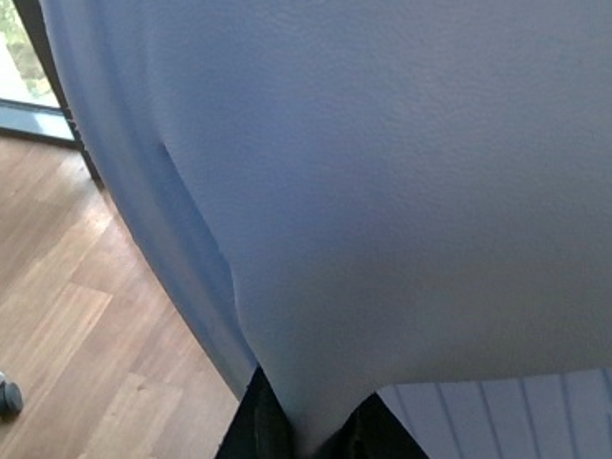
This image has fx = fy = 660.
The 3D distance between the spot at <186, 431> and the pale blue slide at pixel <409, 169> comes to 90.2cm.
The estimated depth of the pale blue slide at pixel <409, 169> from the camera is 7.5cm.
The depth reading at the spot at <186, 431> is 91.0cm.
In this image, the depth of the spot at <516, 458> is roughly 14.0cm.
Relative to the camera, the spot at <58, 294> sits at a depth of 110.1cm.
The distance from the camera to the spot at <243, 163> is 8.0cm.
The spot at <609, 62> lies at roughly 7.5cm from the camera.
